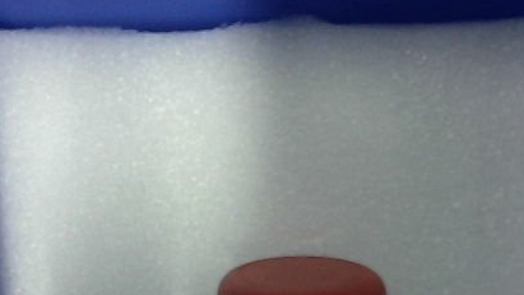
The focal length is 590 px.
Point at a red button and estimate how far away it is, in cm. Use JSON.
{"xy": [283, 291], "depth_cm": 12.8}
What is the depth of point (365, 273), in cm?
14.1
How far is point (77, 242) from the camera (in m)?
0.159
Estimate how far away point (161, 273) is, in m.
0.159
